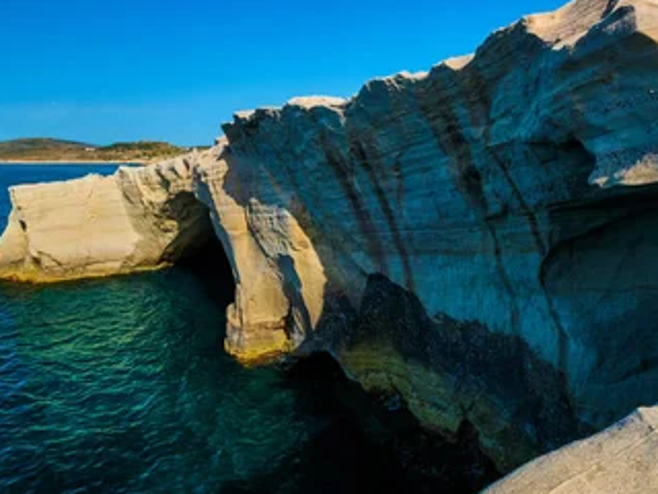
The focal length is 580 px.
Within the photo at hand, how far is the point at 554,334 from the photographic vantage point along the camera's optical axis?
9.69 metres

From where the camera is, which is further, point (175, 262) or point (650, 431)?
point (175, 262)

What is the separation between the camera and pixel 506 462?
1089 centimetres

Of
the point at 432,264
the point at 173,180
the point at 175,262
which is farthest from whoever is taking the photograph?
the point at 175,262

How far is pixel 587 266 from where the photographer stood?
30.0ft

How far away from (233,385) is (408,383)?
518 cm

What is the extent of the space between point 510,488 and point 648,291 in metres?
6.09

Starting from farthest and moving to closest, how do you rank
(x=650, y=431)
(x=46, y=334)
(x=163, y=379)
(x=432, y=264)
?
(x=46, y=334) → (x=163, y=379) → (x=432, y=264) → (x=650, y=431)

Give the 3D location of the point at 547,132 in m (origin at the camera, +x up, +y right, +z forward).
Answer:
(1.61, 3.10, 7.82)

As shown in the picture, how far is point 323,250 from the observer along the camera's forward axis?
16.8m

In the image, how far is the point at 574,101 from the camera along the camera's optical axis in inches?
276

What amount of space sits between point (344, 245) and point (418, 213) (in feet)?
12.0

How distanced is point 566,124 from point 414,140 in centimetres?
454

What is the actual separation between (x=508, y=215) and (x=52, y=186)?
82.1 ft

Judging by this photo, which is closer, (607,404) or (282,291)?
(607,404)

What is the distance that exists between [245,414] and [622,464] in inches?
482

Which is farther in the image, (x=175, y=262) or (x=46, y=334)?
(x=175, y=262)

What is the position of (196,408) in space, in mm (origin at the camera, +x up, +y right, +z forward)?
(-4034, -3230, 15188)

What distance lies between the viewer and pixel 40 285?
1140 inches

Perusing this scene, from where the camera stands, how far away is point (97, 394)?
16.4 meters

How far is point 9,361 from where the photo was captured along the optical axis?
1911 centimetres

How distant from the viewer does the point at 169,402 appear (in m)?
15.6

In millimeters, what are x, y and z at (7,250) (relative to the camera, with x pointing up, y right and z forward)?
(-96, -15123, 29778)
